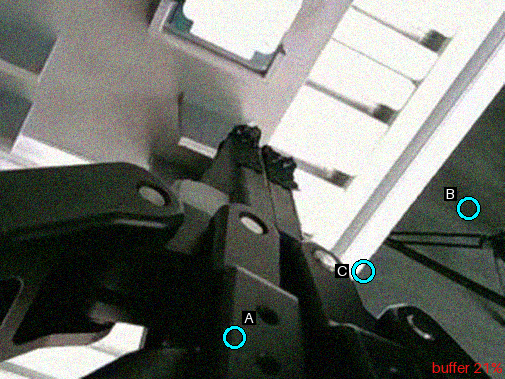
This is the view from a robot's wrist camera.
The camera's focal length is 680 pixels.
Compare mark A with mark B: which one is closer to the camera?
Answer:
Mark A
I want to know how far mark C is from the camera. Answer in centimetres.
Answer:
Roughly 146.9 centimetres
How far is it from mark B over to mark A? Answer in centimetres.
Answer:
Roughly 138.9 centimetres
